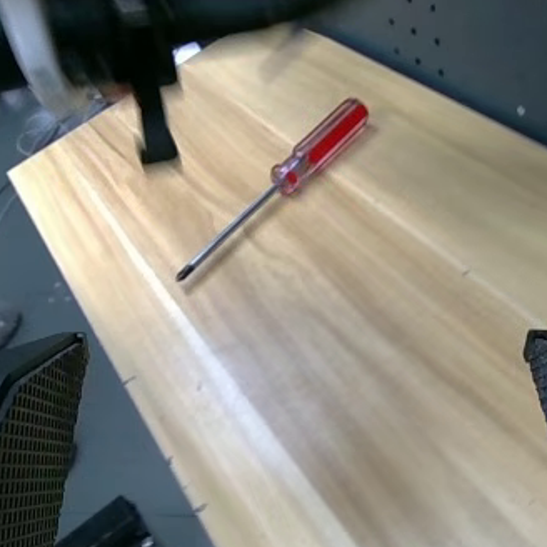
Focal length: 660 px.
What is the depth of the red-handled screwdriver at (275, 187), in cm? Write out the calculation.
Physical size ≈ 17.7 cm
Edge pixels: (177, 279), (364, 106)
Size in pixels = sqrt((364 - 177)^2 + (279 - 106)^2) = 255 px
Depth = focal length * physical size / size in pixels = 660 * 17.7 / 255 = 45.8 cm
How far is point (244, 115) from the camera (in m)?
0.526
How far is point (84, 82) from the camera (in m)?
0.209
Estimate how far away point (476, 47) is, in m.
0.410
